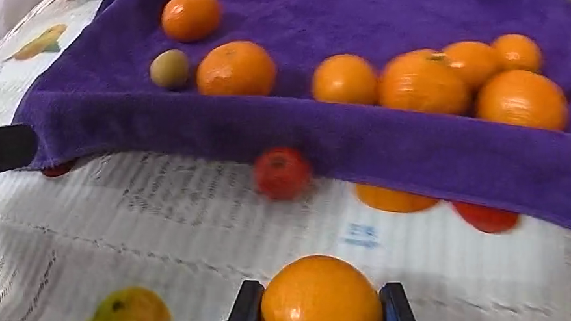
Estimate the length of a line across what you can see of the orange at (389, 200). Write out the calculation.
Physical size ≈ 3.5 cm
Edge pixels: (355, 193), (430, 209)
Size in pixels = √((430 − 355)² + (209 − 193)²) = 77 px
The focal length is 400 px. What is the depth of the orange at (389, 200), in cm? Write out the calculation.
Depth = focal length × physical size ÷ size in pixels = 400 × 3.5 ÷ 77 = 18.2 cm
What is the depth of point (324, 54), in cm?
24.4
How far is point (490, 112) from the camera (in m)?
0.17
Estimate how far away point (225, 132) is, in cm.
18.0
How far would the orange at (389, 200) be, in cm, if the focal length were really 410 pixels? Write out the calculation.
Depth = focal length × physical size ÷ size in pixels = 410 × 3.5 ÷ 77 = 18.6 cm
